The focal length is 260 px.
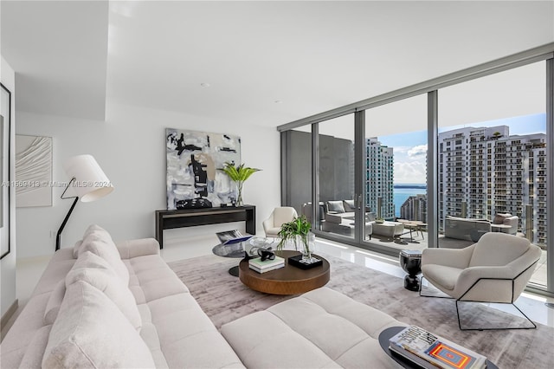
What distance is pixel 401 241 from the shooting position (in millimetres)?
4383

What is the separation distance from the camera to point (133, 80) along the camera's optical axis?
3711 mm

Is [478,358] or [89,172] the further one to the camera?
[89,172]

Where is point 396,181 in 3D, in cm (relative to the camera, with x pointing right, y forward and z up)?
(207, 448, 5)

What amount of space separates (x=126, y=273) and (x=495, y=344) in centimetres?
292

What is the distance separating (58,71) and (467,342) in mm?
4407

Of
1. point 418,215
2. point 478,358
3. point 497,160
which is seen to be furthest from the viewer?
point 418,215

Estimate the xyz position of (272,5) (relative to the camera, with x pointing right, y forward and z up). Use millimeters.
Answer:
(-40, 2158, 1490)

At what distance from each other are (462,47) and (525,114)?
1.27m

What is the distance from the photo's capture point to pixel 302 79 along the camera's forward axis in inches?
145

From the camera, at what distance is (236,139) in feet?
20.0

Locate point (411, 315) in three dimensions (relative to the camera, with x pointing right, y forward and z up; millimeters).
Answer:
(1259, 2422, -1226)

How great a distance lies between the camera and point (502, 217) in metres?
3.27

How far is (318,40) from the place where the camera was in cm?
267

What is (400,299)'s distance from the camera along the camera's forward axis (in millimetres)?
2746

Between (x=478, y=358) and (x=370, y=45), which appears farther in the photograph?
(x=370, y=45)

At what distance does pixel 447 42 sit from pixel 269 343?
323 cm

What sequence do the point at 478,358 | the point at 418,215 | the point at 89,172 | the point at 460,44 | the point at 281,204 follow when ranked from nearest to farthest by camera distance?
the point at 478,358, the point at 89,172, the point at 460,44, the point at 418,215, the point at 281,204

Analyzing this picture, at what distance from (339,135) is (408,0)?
3529mm

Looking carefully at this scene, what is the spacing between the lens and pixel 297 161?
261 inches

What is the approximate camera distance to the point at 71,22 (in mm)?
1795

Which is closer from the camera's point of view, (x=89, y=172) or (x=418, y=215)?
(x=89, y=172)

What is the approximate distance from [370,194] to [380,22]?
308 cm
